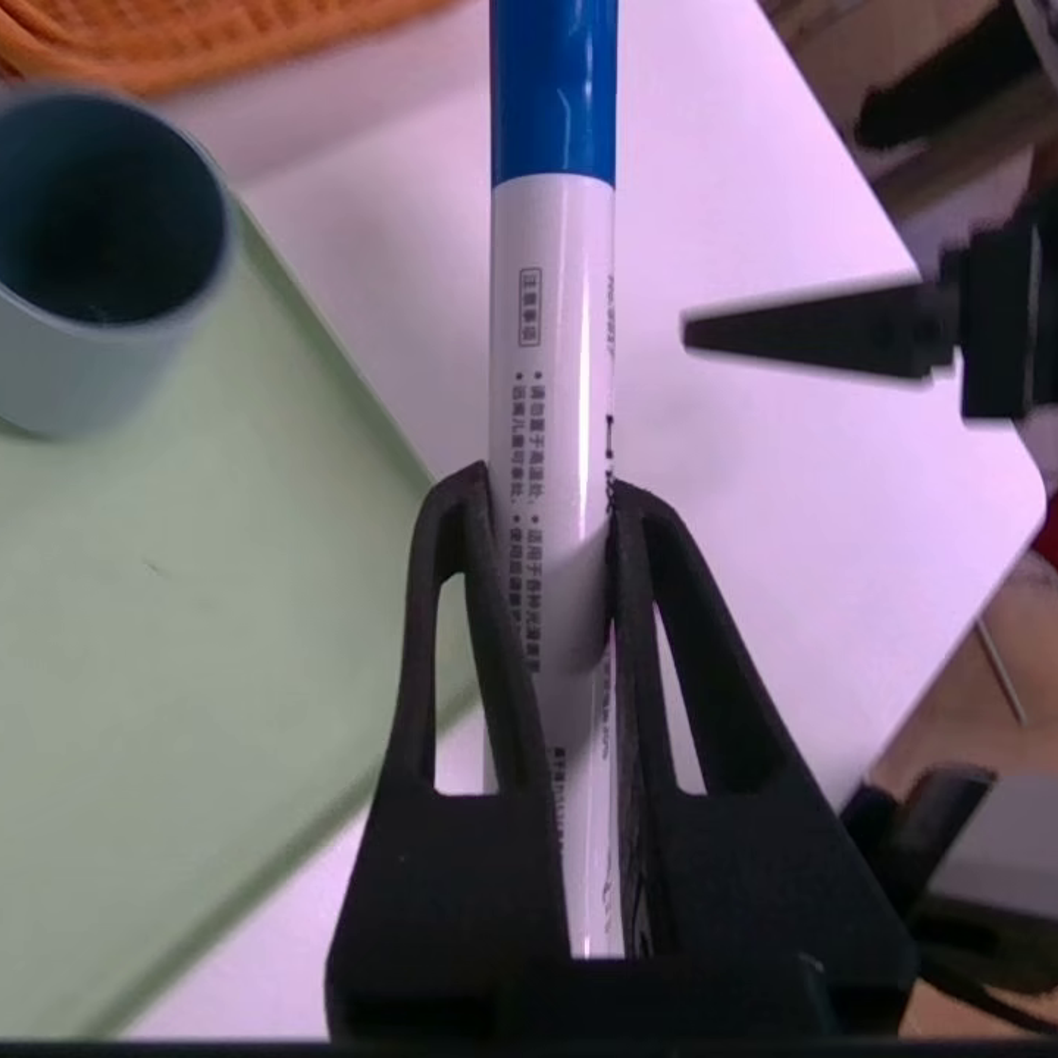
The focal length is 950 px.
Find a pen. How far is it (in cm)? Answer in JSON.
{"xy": [551, 324], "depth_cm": 11.0}
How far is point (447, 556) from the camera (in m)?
0.116
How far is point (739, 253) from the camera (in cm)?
52.3
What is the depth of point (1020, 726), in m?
1.408
